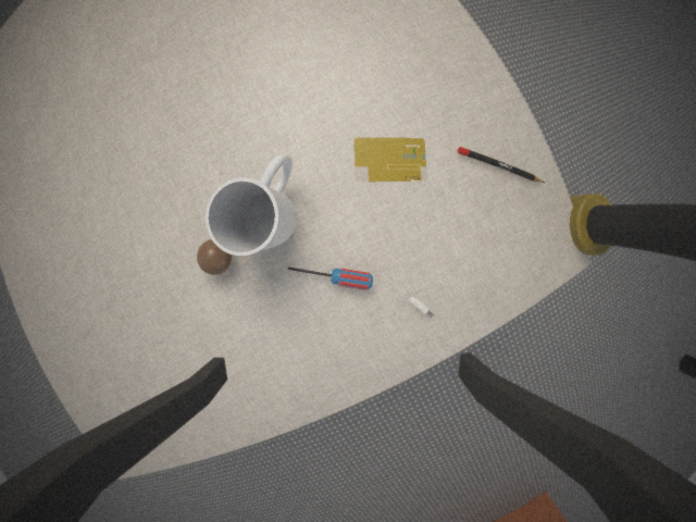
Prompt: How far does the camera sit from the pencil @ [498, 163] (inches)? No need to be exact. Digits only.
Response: 14

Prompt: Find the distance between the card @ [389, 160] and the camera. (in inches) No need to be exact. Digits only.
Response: 14

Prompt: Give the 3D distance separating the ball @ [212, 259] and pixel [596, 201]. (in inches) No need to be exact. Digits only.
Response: 20

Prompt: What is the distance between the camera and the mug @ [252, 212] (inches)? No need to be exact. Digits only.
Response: 14

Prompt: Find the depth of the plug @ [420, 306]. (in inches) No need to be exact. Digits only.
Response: 15

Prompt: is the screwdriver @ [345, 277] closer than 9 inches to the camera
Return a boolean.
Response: false

